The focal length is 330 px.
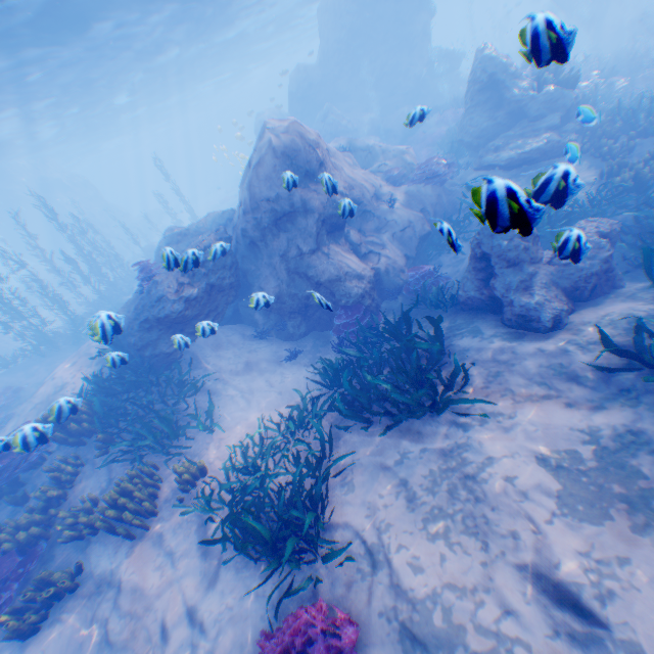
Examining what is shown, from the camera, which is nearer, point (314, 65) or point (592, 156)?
point (592, 156)

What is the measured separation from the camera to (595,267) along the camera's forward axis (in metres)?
7.05

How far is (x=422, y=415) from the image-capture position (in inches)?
249

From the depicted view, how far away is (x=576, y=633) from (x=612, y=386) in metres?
3.44

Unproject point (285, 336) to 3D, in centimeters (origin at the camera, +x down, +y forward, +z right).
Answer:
(33, 1127, -143)

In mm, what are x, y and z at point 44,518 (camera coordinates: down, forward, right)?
(4305, 7348, -6349)

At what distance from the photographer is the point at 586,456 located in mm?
4531

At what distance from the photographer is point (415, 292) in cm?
961

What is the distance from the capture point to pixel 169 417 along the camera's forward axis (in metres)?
7.90

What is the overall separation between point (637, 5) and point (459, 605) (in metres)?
37.6

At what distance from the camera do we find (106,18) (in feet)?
53.4

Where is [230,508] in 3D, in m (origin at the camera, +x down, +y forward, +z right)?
(3.29, 5.94, -1.75)

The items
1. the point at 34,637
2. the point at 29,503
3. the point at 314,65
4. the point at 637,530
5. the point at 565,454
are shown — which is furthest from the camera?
the point at 314,65

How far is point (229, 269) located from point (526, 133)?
12.4m

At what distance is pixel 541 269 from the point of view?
23.9 feet

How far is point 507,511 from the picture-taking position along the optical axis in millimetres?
4383

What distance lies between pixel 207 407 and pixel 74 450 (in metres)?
4.06

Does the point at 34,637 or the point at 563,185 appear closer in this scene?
the point at 563,185

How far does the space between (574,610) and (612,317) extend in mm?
5189

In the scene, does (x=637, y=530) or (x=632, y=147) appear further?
(x=632, y=147)

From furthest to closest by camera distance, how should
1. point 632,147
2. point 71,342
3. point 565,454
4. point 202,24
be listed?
point 202,24 → point 71,342 → point 632,147 → point 565,454

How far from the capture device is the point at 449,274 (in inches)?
446

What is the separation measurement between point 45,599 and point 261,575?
14.2 ft
